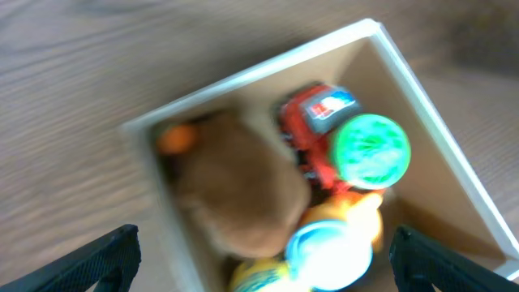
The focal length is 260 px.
Q: if the hand moves 40 millimeters straight ahead, does it still fall short of the brown plush
Return a boolean.
A: true
Q: For alignment with the brown plush, is a rightward move of the end effector required? Return a boolean.
A: false
